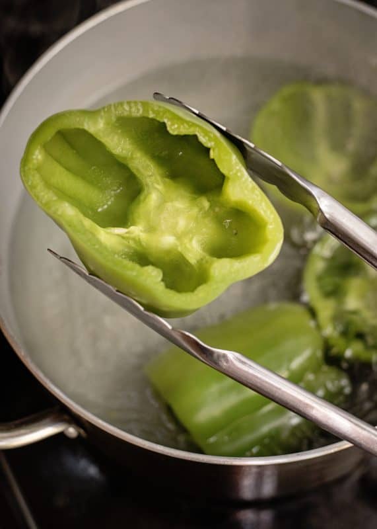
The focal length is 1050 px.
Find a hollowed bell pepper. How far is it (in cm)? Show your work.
Position in the image: (152, 202)
Opposite edges: (35, 133), (267, 266)
Size in pixels = √((267 - 35)² + (266 - 133)²) = 267 px
True size ≈ 9.0 cm
Distance from the camera = focal length · true size / size in pixels = 1050 · 9.0 / 267 = 35.4 cm
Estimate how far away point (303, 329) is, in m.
0.45
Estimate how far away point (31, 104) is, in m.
0.44
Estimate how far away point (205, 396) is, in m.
0.43
